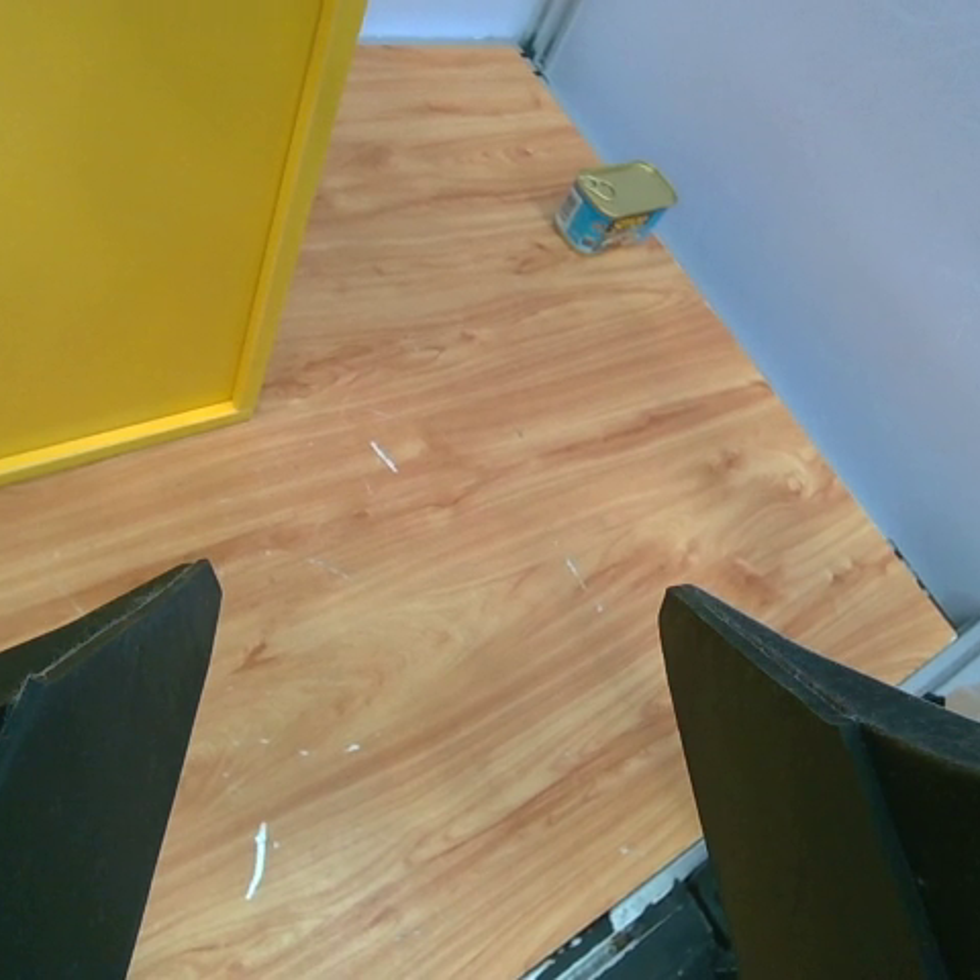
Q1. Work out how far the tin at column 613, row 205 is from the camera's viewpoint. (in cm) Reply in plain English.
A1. The camera is separated from the tin at column 613, row 205 by 66.4 centimetres.

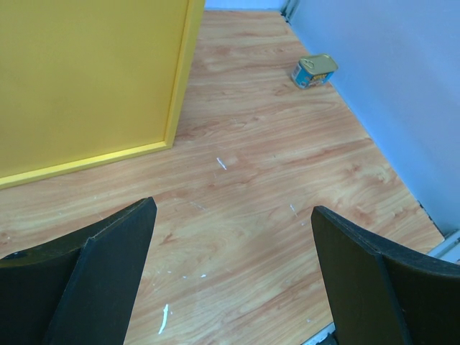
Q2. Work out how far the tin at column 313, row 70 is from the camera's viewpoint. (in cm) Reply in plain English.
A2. The camera is separated from the tin at column 313, row 70 by 61.9 centimetres.

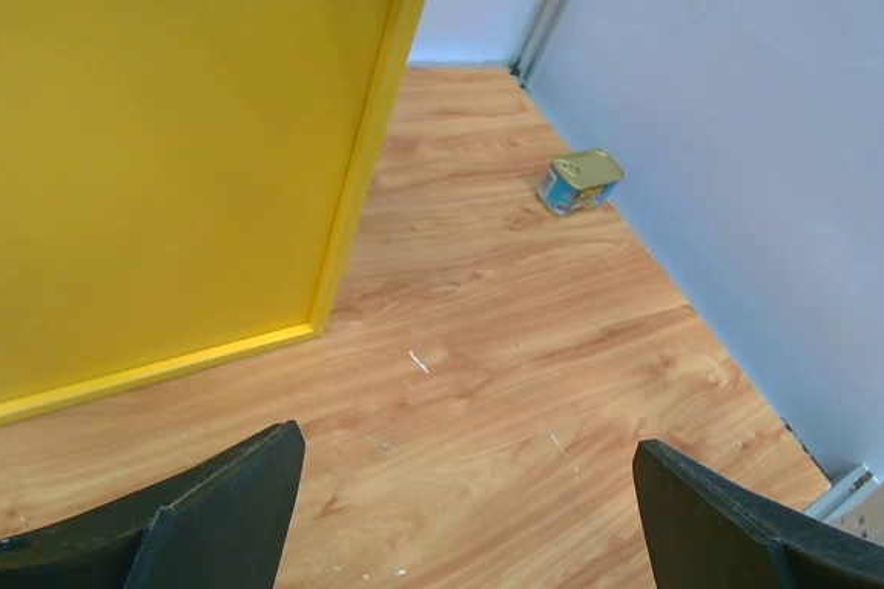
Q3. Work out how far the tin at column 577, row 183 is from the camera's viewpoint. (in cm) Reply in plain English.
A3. The camera is separated from the tin at column 577, row 183 by 69.4 centimetres.

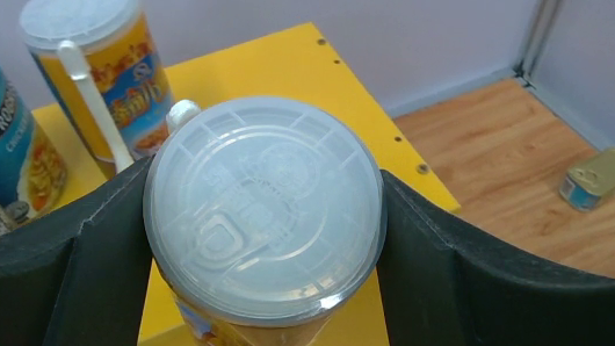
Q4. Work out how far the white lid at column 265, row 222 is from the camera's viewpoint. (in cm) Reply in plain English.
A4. The camera is separated from the white lid at column 265, row 222 by 11.4 centimetres.

